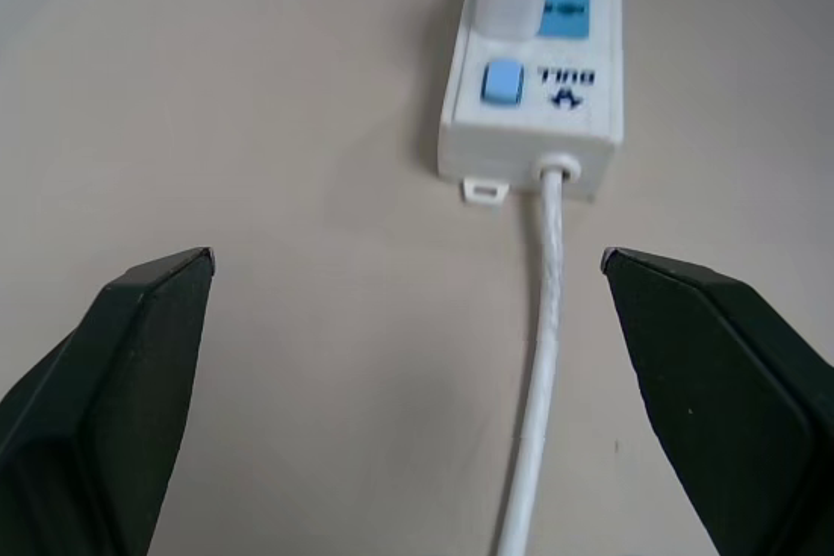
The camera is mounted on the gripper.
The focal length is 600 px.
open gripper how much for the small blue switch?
0.5 inches

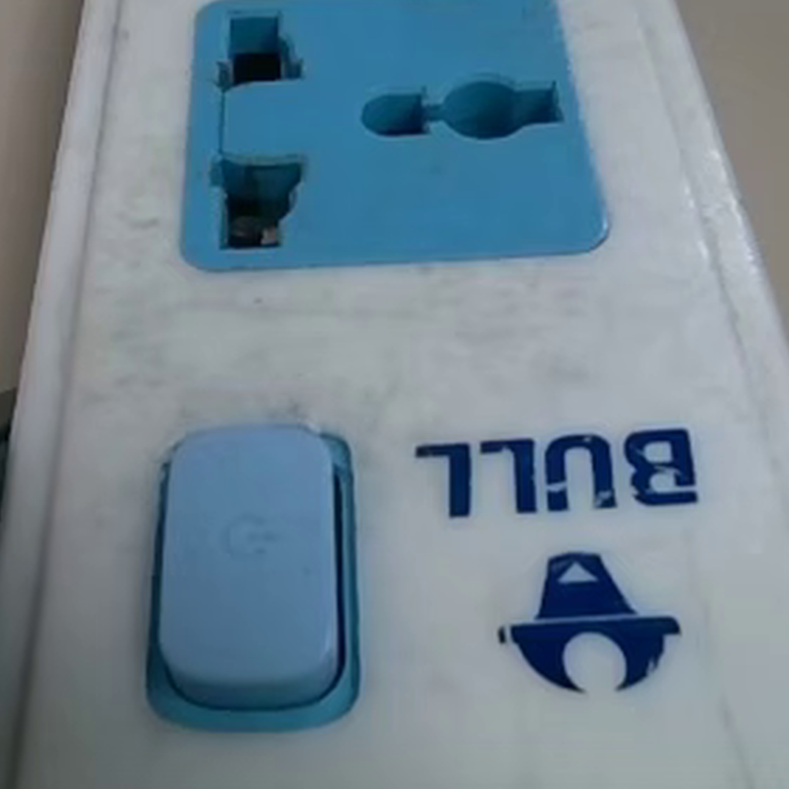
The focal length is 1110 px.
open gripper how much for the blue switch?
0.5 inches

